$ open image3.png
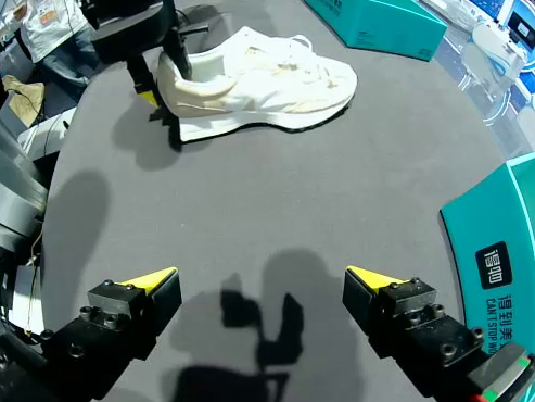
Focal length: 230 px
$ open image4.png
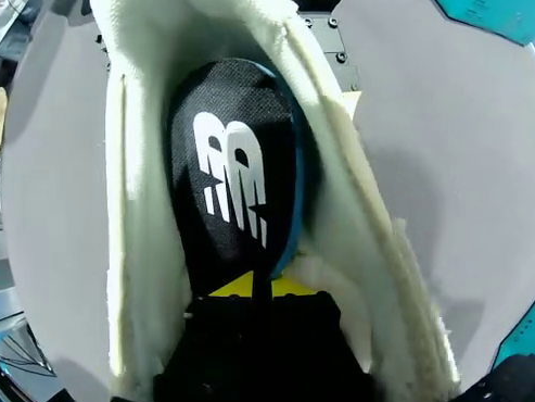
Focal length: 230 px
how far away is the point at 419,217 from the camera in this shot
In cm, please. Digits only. 13.7
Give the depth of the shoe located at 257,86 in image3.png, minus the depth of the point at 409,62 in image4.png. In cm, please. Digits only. 10.9
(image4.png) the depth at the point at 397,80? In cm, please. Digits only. 13.8
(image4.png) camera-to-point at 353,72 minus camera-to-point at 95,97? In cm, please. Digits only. -5.3
